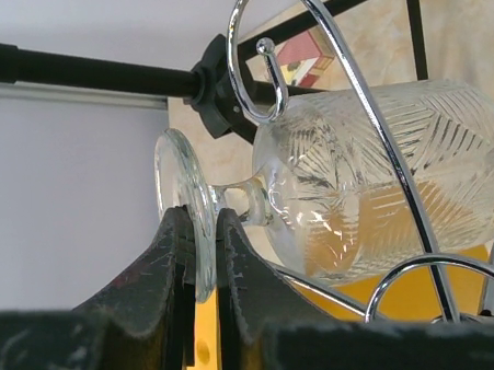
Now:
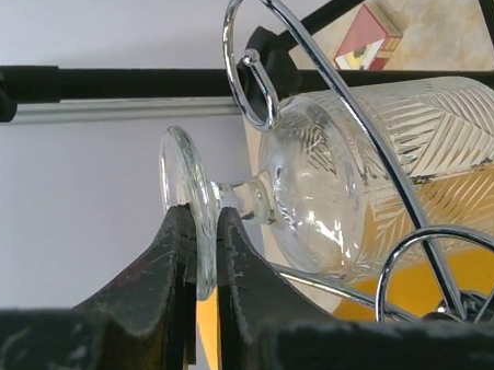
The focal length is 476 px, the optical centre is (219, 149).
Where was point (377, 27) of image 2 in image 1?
[312, 46]
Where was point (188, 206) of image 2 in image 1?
[186, 207]
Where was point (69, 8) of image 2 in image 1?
out of view
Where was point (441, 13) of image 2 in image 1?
[372, 42]
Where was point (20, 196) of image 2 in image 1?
out of view
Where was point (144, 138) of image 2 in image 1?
[64, 122]
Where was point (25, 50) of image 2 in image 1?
out of view
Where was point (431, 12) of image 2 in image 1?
[362, 40]
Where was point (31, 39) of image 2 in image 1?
out of view
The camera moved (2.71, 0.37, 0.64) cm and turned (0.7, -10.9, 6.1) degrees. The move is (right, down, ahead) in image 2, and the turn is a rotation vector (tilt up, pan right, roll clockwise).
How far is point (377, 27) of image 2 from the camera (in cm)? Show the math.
Match in image 1: (312, 46)
Lens distortion: small
Corrected for the turn = (312, 46) rotated by (-0.7, 10.9, -6.1) degrees = (398, 32)
Parallax in x = 398 - 377 = 21 px
Pixels from centre = 398 - 219 = 179 px
Depth = (focal length * move right - pixels from centre * move ahead) / parallax = (476 * 2.71 - 179 * 0.64) / 21 = (1289.96 - 114.56) / 21 = 1175.4 / 21 = 56.0 cm
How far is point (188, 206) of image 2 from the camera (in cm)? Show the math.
Match in image 1: (186, 207)
Lens distortion: small
Corrected for the turn = (186, 207) rotated by (-0.7, 10.9, -6.1) degrees = (283, 212)
Parallax in x = 283 - 188 = 95 px
Pixels from centre = 283 - 219 = 64 px
Depth = (focal length * move right - pixels from centre * move ahead) / parallax = (476 * 2.71 - 64 * 0.64) / 95 = (1289.96 - 40.96) / 95 = 1249 / 95 = 13.1 cm
